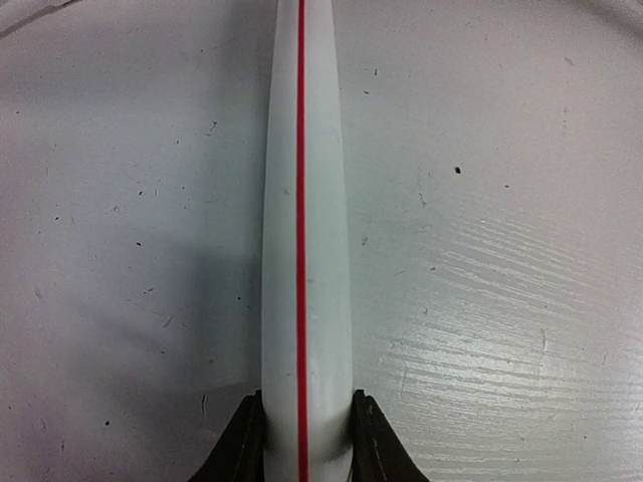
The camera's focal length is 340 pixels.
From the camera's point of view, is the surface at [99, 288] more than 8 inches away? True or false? False
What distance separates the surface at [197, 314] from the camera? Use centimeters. 10.9
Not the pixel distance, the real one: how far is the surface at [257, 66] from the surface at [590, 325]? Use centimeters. 17.5
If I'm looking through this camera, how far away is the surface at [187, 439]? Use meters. 0.095
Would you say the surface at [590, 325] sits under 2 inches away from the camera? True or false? False
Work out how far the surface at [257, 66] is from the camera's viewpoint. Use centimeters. 14.1
